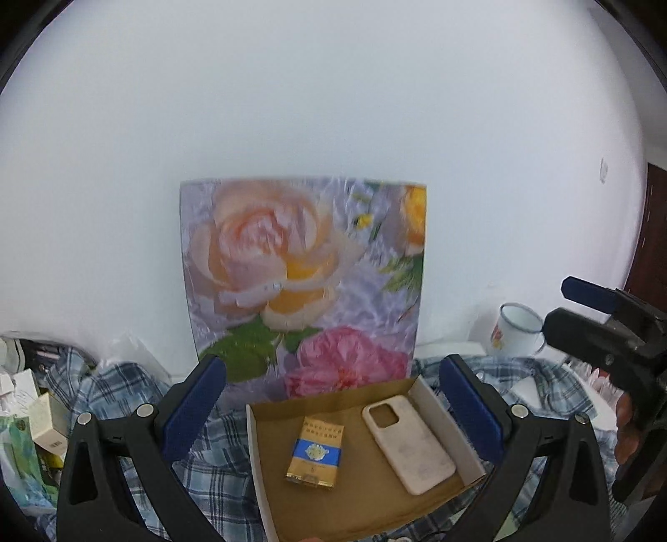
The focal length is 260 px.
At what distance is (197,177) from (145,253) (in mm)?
114

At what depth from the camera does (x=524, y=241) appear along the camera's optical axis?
1.471ft

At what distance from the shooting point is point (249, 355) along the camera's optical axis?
11.41 inches

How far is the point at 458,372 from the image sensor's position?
0.091 m

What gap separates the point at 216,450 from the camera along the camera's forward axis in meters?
0.224

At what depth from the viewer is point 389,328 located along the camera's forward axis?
0.329m

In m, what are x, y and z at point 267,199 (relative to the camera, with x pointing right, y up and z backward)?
(-0.069, 0.086, -0.254)

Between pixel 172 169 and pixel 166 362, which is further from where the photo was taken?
pixel 166 362

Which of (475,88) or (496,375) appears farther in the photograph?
(496,375)

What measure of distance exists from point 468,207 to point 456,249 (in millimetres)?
75

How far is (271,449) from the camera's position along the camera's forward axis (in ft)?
0.825

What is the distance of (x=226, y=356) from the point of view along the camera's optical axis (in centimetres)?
28.3

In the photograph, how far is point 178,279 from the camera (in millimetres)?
278

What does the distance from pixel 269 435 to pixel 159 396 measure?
0.155m

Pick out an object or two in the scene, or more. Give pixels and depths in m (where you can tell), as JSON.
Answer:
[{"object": "blue plaid shirt", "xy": [124, 400]}, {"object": "white enamel mug", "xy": [516, 329], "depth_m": 0.368}, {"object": "cream phone case", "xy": [406, 444], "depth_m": 0.264}, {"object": "rose-printed lid", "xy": [303, 283], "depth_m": 0.285}, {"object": "open cardboard box", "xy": [255, 434]}]

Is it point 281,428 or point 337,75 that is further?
point 281,428

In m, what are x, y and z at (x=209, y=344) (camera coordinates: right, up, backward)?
(-0.148, -0.075, -0.274)

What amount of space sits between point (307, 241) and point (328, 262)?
0.033 metres
